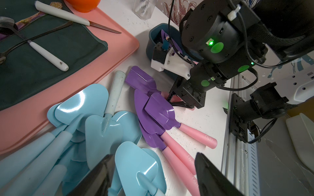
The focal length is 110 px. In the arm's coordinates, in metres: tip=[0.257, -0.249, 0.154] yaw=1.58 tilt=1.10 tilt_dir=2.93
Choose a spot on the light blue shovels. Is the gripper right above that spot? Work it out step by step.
Light blue shovels: pixel (94, 105)
Where the gripper would land: (127, 166)
Gap right in the picture ≈ -0.076 m
Gap up in the picture ≈ 0.095 m
Picture right, in the arm's axes = (cos(yaw), sin(yaw)) = (cos(1.58), sin(1.58)) = (-0.009, 1.000)
Picture up, in the arm's axes = (-sin(yaw), cos(yaw)) = (-1.000, -0.009)
Move = gap right · picture right + gap up · picture up = -0.076 · (-0.009, 1.000) + 0.095 · (-1.000, -0.009) = (-0.094, -0.077) m
Target = tip + move = (0.257, -0.249) + (-0.094, -0.077) = (0.163, -0.326) m
Length of the move = √((-0.094)² + (-0.077)²) = 0.122 m
Lined up (within 0.02 m)? 0.122 ≥ 0.02, so no
